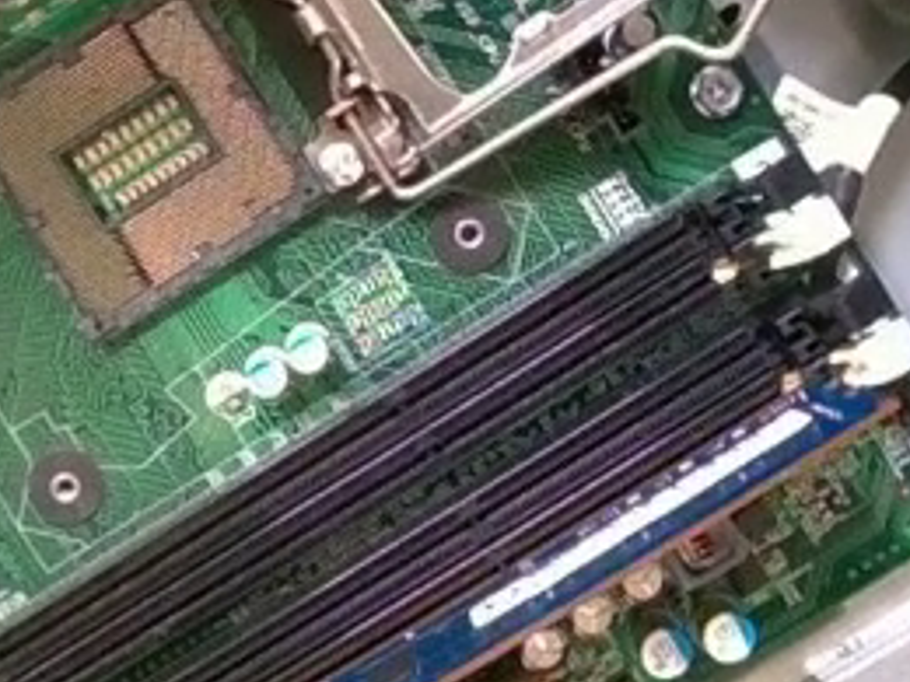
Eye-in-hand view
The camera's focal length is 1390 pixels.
1. If y counts upward from the bottom of the image, does max(y of the ram, y of the open CPU socket) equal the y of the ram?
No.
2. From the camera's view, the ram is not on which side of the open CPU socket: right or left?
Left.
3. Seen from the camera, does reaching the ram from its right put the hand between the open CPU socket and the ram?
No.
